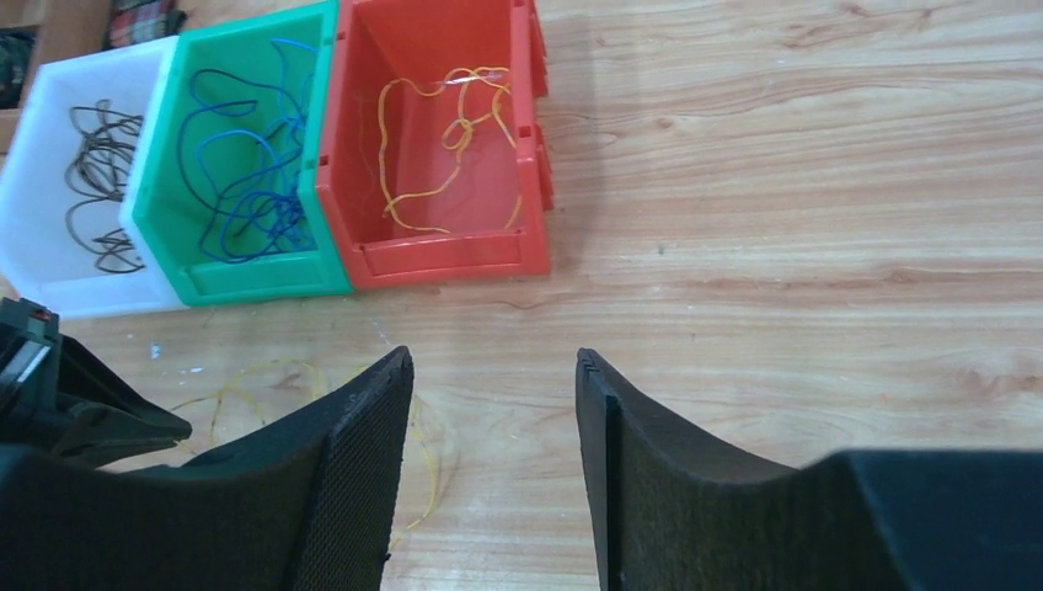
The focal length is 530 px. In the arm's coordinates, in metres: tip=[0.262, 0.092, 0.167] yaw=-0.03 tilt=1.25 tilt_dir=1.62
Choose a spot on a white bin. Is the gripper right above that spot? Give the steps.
White bin: at (48, 270)
Where the gripper would land: (571, 429)
Offset right in the image ≈ -0.353 m
Offset up in the image ≈ 0.108 m
Image right, in the arm's axes = (cos(yaw), sin(yaw)) = (cos(-0.03), sin(-0.03)) = (1.000, -0.030)
Image up, in the arm's axes = (-sin(yaw), cos(yaw)) = (0.030, 1.000)
Move = offset right * image right + offset up * image up = -0.353 * (1.000, -0.030) + 0.108 * (0.030, 1.000) = (-0.350, 0.119) m
Goal = tip + move = (0.262, 0.092) + (-0.350, 0.119) = (-0.088, 0.211) m
Distance to move = sqrt((-0.350)^2 + 0.119^2) = 0.370 m
Lined up (within 0.02 m)? 0.370 >= 0.02, so no
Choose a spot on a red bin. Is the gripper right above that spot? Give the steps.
Red bin: at (436, 191)
Where the gripper would land: (571, 429)
Offset right in the image ≈ -0.079 m
Offset up in the image ≈ 0.149 m
Image right, in the arm's axes = (cos(yaw), sin(yaw)) = (cos(-0.03), sin(-0.03)) = (1.000, -0.030)
Image up, in the arm's axes = (-sin(yaw), cos(yaw)) = (0.030, 1.000)
Move = offset right * image right + offset up * image up = -0.079 * (1.000, -0.030) + 0.149 * (0.030, 1.000) = (-0.075, 0.151) m
Goal = tip + move = (0.262, 0.092) + (-0.075, 0.151) = (0.187, 0.243) m
Distance to move = sqrt((-0.075)^2 + 0.151^2) = 0.169 m
Lined up (within 0.02 m)? 0.169 >= 0.02, so no
